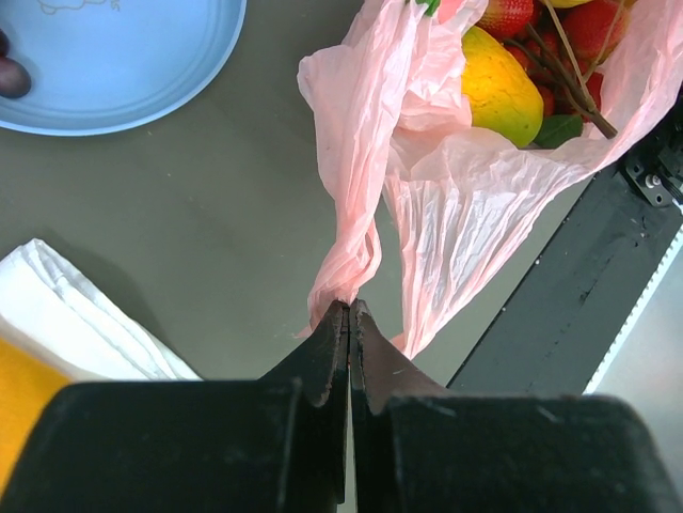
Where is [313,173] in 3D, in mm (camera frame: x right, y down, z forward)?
(-24, -59, 294)

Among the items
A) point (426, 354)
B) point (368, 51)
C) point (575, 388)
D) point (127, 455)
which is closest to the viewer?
point (127, 455)

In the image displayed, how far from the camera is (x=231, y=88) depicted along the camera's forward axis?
0.901ft

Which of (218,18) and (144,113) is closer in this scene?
(144,113)

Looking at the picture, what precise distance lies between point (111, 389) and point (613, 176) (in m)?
0.457

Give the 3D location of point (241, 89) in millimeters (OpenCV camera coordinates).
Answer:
(-70, -112, 277)

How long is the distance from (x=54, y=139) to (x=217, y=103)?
0.097 meters

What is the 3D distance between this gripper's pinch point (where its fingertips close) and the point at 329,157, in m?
0.054

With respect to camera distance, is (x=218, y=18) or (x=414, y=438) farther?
(x=218, y=18)

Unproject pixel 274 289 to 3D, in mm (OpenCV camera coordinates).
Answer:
(-49, 22, 285)

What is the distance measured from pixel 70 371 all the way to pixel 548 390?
0.355 m

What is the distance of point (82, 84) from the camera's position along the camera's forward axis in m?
0.242

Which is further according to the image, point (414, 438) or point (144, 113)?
point (144, 113)

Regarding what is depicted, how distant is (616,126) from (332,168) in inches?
8.59

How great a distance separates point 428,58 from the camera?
181mm

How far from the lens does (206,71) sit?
9.83 inches

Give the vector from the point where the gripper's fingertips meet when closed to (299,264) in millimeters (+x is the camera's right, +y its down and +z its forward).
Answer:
(-34, -14, 142)

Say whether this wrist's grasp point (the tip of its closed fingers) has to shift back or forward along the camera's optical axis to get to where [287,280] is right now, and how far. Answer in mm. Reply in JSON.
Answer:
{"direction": "forward", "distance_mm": 139}

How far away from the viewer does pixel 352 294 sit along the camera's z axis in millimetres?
134

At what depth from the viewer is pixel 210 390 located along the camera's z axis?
3.5 centimetres

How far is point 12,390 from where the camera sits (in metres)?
0.192

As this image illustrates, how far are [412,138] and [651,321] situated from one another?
364mm

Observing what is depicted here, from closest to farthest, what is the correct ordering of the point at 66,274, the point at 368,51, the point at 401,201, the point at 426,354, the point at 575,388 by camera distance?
the point at 368,51 → the point at 401,201 → the point at 66,274 → the point at 426,354 → the point at 575,388

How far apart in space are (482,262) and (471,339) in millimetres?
205

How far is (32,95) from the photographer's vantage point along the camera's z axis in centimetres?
23.2

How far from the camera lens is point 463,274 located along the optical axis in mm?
151

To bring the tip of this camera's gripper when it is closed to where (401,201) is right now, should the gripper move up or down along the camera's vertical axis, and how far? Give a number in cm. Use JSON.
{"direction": "up", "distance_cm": 4.0}
